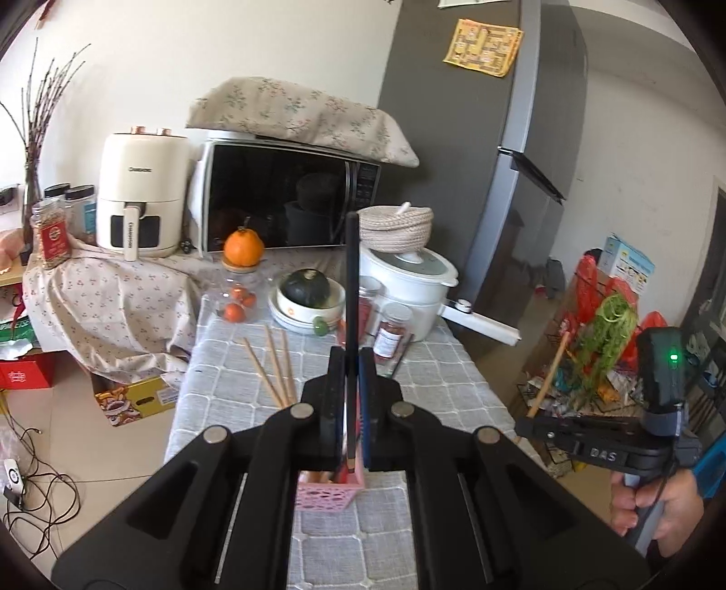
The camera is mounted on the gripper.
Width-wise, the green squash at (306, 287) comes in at 0.10 meters.
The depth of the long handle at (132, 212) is 0.41 meters.
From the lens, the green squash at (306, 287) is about 0.57 meters away.
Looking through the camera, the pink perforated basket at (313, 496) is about 0.23 meters away.
